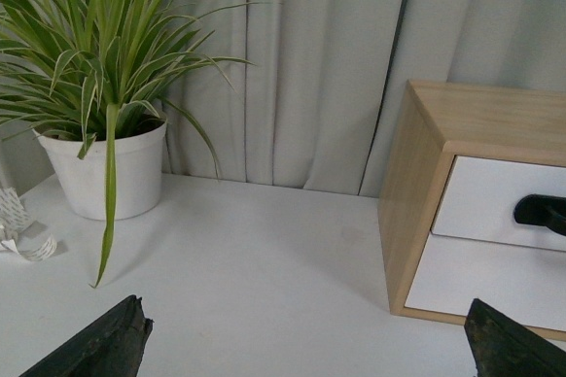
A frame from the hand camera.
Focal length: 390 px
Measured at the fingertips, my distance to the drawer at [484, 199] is 0.316 meters.
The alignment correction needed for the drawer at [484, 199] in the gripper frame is 0.190 meters to the right and 0.074 meters down.
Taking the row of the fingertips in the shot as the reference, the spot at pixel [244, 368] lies below it.
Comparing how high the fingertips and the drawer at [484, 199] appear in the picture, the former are lower.
